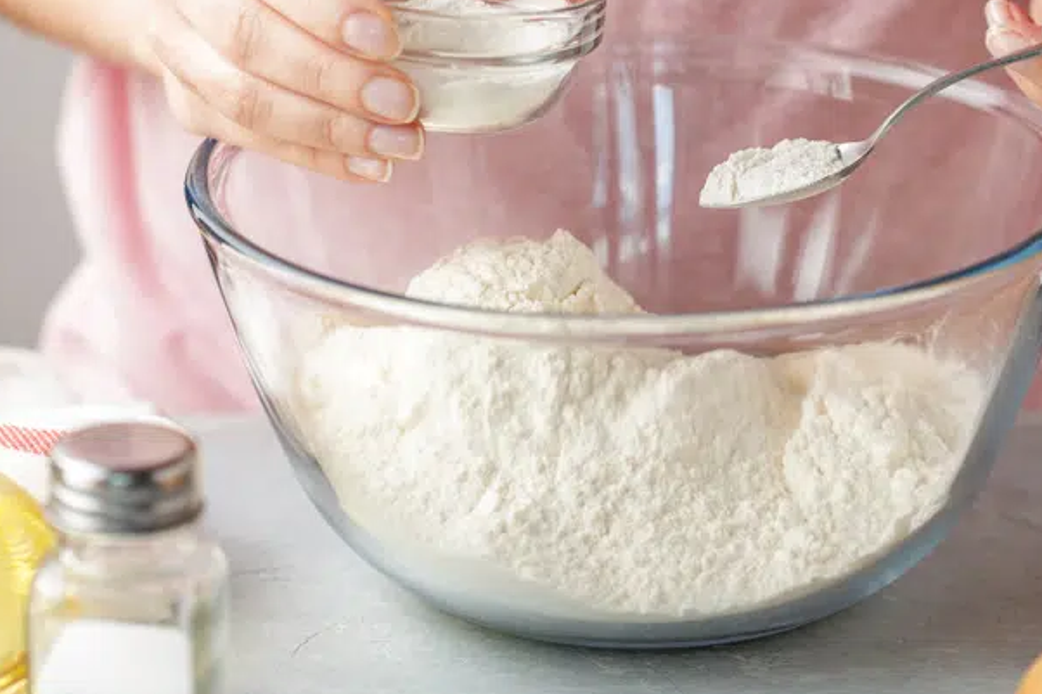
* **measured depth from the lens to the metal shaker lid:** 68.5 cm
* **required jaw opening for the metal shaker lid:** 3.4 cm
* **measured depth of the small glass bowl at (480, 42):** 85.9 cm
